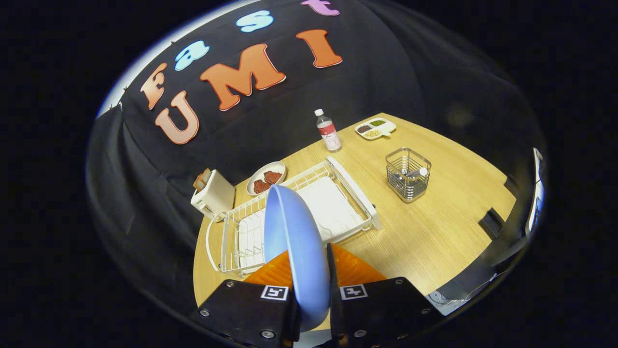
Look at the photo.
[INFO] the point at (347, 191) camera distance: 44.5 cm
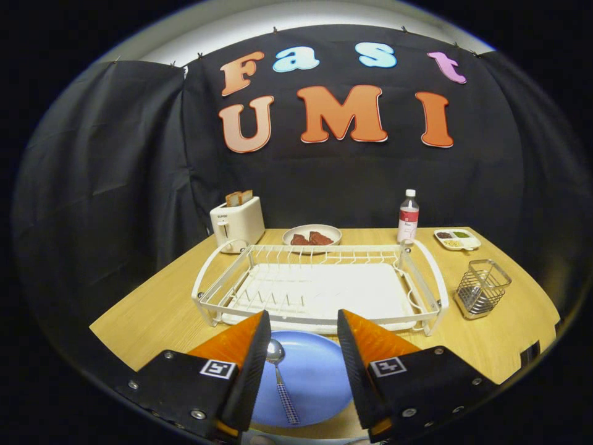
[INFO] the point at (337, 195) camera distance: 83.0 cm
